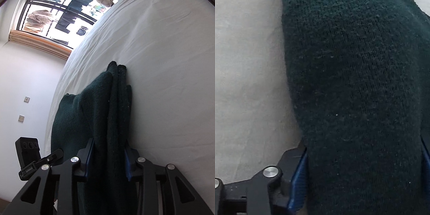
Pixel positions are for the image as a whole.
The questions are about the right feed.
[request] The dark green knit sweater at (345, 35) from the spot at (333, 165), distance? In centimetres, please.
[reply] Roughly 5.9 centimetres.
[request] Check: the dark green knit sweater at (345, 35) nearer than 16 centimetres to camera? Return a boolean.
[reply] True
[request] How far back from the lens is the spot at (331, 154)? In centimetres, please.
[reply] Roughly 9.0 centimetres.
[request] Is the spot at (400, 161) less than 10 centimetres away from where the picture was taken? Return a boolean.
[reply] True
[request] Where along the depth axis is the spot at (333, 165), counting from the camera? In centimetres, please.
[reply] Roughly 8.9 centimetres.
[request] What's the depth to the spot at (256, 115)? In centimetres, please.
[reply] Roughly 10.6 centimetres.
[request] Depth to the spot at (355, 191), please. In centimetres, please.
[reply] Roughly 8.4 centimetres.
[request] From this vantage point, how far off is the spot at (384, 136)? In centimetres, please.
[reply] Roughly 8.5 centimetres.
